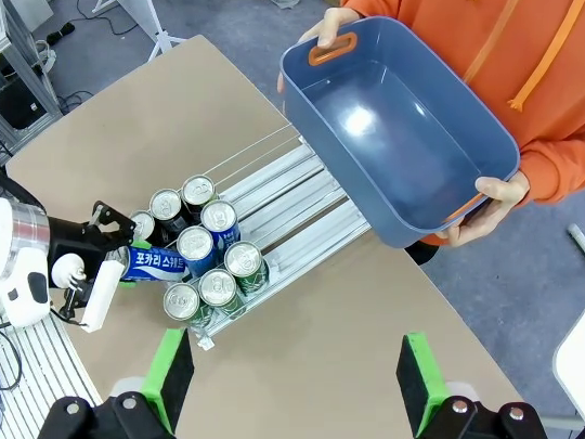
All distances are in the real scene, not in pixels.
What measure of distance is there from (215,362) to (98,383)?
225 millimetres

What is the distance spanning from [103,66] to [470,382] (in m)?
2.357

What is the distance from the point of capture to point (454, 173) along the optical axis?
1.681 ft

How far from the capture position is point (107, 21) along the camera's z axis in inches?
86.34

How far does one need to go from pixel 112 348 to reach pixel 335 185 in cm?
50.6

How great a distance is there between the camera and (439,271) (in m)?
1.593

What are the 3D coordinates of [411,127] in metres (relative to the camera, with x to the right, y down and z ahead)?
(0.174, -0.136, 0.543)

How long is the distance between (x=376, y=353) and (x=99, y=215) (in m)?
0.474

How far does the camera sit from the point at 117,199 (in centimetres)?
72.6

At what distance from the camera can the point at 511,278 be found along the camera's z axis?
156.9 centimetres

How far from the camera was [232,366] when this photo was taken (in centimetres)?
60.7

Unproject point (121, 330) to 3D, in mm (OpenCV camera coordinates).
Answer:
(-304, 195, 629)

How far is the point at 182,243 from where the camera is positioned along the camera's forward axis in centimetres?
53.9

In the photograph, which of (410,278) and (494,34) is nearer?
(494,34)

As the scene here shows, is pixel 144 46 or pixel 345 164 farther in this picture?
pixel 144 46

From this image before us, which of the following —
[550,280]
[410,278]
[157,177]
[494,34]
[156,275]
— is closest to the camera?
[494,34]

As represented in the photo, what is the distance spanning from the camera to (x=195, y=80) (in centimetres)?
83.6

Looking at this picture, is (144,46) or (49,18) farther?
(49,18)

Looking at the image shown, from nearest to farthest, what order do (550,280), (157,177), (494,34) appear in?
(494,34), (157,177), (550,280)

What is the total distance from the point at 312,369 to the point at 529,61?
55.4cm

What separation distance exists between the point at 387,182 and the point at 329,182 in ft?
0.701

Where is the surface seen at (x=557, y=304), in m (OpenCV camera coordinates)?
(1.253, 0.389, 1.513)

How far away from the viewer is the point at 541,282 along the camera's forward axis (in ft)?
5.103
